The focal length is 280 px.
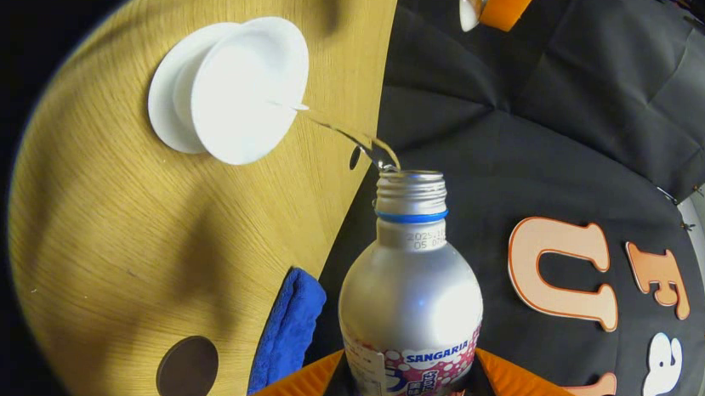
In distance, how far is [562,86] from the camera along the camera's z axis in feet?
1.70

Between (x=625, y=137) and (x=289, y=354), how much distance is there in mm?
1053

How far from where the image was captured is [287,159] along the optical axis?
0.28 meters

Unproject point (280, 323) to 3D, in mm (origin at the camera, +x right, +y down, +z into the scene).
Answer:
(-98, 170, 296)

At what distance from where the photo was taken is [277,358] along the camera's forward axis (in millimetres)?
287

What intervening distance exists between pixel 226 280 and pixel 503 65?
781mm

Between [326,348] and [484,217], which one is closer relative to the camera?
[326,348]

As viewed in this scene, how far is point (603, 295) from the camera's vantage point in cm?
33.2

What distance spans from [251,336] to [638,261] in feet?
2.73

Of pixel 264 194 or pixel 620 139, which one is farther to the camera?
pixel 620 139

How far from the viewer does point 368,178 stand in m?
0.62

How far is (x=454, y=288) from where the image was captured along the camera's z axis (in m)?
0.08

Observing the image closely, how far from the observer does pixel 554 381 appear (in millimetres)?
248

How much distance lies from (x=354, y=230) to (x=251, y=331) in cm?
31.6

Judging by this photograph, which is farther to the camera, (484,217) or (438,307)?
(484,217)

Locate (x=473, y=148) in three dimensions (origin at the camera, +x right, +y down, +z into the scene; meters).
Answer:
(0.274, -0.139, 0.578)

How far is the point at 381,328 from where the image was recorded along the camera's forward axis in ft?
0.27
